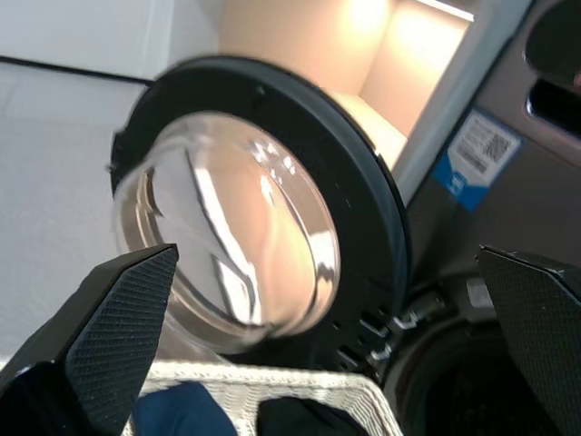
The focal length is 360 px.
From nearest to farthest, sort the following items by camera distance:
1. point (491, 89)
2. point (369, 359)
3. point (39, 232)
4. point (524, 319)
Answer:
point (524, 319) < point (491, 89) < point (369, 359) < point (39, 232)

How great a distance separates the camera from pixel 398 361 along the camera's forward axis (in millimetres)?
414

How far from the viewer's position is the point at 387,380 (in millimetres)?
427

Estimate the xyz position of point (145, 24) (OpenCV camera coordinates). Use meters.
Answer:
(-0.599, -0.827, 1.484)

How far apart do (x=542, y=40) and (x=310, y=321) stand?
1.091ft

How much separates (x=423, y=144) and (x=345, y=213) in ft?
0.356

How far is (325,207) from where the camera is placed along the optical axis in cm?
33.3

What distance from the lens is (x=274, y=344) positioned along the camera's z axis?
0.474m

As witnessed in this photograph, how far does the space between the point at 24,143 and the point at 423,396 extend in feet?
4.162

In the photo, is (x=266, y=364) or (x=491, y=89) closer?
(x=491, y=89)

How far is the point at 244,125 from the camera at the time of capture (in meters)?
0.336

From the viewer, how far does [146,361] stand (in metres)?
0.088

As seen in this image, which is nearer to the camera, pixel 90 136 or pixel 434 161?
pixel 434 161

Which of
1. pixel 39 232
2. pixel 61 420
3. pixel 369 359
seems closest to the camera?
pixel 61 420

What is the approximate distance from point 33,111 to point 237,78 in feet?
4.204

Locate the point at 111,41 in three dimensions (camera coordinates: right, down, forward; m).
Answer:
(-0.752, -0.763, 1.499)

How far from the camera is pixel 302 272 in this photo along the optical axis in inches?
14.38

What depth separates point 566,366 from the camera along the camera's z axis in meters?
0.079

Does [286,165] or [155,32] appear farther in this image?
[155,32]

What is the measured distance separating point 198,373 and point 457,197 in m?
0.302

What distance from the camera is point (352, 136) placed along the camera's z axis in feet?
0.998

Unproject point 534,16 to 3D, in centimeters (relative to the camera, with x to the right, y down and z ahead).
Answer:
(18.6, -15.5, 26.8)
